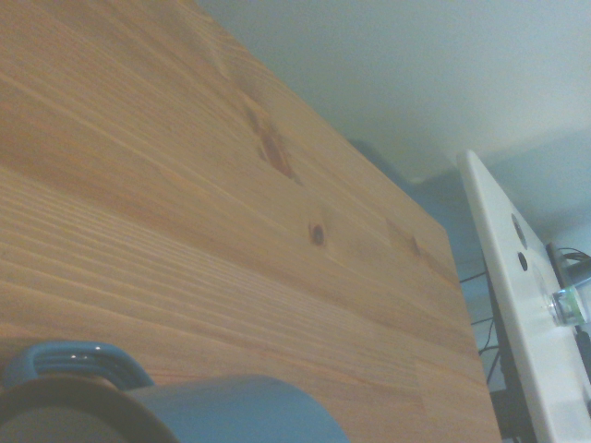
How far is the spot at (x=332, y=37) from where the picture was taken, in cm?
In camera coordinates, the spot at (x=332, y=37) has a depth of 78.1 cm.
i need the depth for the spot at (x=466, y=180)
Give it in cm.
From the lens, the spot at (x=466, y=180) is about 89.0 cm away.
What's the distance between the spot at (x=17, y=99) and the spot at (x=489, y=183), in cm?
Measured point to point, the spot at (x=17, y=99) and the spot at (x=489, y=183) are 87.1 cm apart.
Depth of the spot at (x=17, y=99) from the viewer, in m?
The spot at (x=17, y=99) has a depth from the camera of 0.209 m.
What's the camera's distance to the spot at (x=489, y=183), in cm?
The spot at (x=489, y=183) is at a depth of 96.4 cm.
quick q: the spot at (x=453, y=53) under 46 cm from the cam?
No
